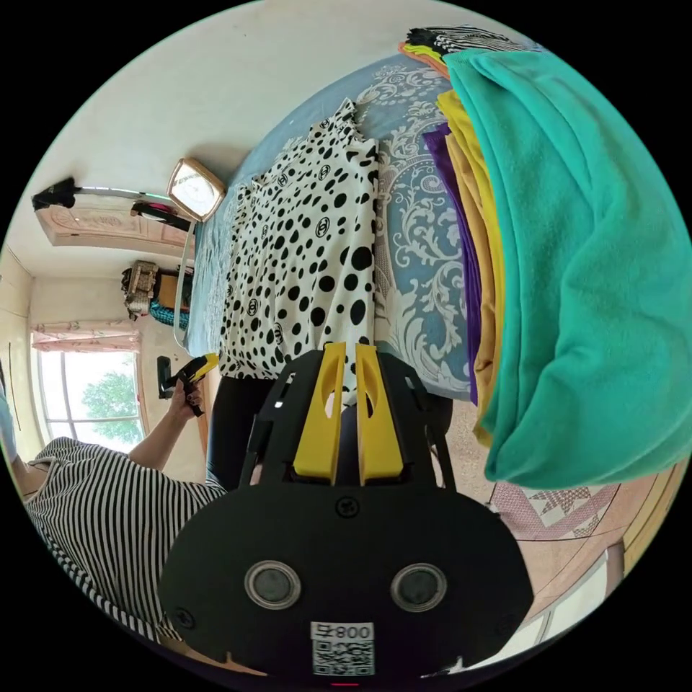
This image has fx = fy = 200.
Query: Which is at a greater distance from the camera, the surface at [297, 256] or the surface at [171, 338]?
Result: the surface at [171, 338]
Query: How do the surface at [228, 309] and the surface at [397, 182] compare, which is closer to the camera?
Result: the surface at [397, 182]
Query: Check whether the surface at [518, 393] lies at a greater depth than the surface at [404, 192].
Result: no
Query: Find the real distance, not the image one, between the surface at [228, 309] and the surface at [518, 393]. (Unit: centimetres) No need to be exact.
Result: ~57 centimetres
